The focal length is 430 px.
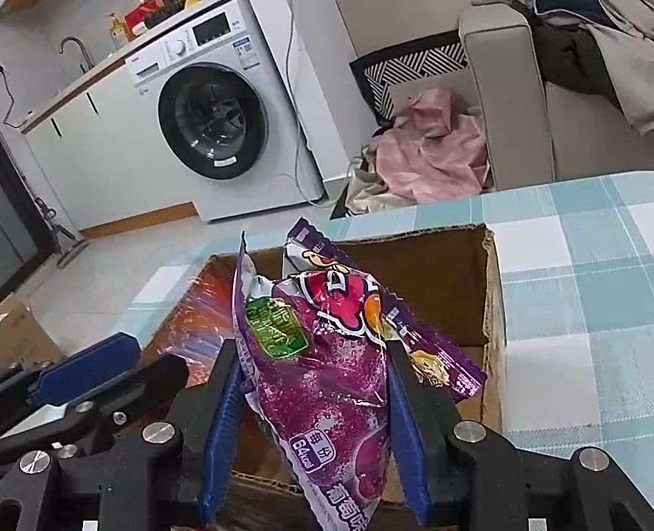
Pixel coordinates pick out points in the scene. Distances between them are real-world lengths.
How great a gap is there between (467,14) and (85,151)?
2295 millimetres

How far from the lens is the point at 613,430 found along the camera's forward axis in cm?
19.6

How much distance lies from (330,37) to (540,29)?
42.33 inches

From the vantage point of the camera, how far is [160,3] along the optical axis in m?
1.982

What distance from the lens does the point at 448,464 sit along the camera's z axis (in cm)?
7.4

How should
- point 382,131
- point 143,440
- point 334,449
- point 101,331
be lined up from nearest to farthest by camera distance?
point 143,440 → point 334,449 → point 101,331 → point 382,131

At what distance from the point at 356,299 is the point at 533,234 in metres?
0.304

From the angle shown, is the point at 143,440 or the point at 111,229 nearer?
the point at 143,440

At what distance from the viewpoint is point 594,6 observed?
101.9cm

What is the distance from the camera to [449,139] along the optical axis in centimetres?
183.6

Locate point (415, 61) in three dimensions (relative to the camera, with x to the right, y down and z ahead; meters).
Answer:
(0.484, -1.089, 2.054)

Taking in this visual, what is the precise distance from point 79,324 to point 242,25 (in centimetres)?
154.7

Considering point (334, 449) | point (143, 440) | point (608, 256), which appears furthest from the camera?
point (608, 256)

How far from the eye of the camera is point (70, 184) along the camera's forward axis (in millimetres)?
2539

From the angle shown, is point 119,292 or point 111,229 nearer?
point 119,292

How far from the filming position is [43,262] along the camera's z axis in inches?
102.71

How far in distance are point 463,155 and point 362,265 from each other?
5.068 feet

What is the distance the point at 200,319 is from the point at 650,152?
4.918 ft

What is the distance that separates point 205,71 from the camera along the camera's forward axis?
5.164 ft

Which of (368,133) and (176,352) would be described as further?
(368,133)

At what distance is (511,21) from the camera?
108.1 centimetres

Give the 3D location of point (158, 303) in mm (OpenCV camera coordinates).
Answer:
(-233, 55, 557)

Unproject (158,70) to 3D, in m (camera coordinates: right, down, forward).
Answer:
(-0.758, -0.875, 1.660)
